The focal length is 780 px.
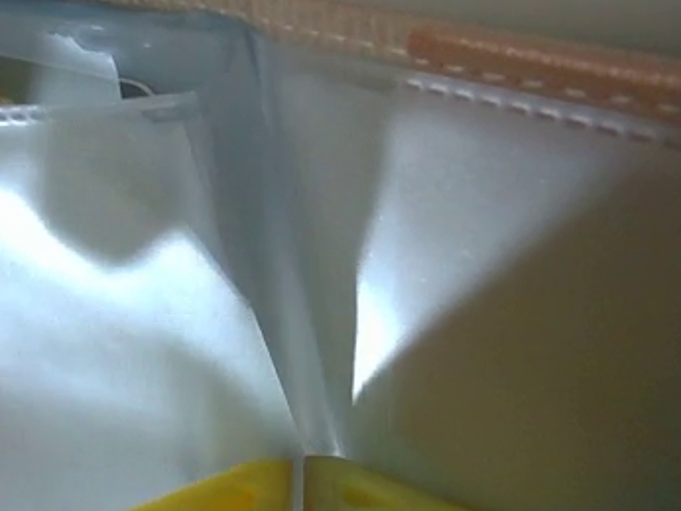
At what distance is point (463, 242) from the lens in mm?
70

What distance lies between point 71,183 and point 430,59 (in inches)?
1.68

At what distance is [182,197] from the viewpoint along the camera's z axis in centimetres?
7.9

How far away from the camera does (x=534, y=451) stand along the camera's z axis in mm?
75

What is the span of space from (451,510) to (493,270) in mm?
26

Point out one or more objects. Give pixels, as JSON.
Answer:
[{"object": "clear sleeve", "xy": [117, 319]}]

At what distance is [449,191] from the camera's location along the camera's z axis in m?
0.07

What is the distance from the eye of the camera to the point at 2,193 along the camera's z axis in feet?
0.29

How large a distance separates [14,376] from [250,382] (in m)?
0.04

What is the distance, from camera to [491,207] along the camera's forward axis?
66 millimetres

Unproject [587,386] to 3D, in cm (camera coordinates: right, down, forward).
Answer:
(2.1, 1.1, 6.9)

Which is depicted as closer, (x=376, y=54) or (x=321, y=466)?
(x=376, y=54)

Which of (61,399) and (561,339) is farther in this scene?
(61,399)

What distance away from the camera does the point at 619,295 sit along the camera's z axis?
0.06m

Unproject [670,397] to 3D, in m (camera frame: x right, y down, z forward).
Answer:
(0.026, 0.011, 0.064)

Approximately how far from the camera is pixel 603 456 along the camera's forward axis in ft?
0.23

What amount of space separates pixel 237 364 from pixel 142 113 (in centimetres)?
3.2
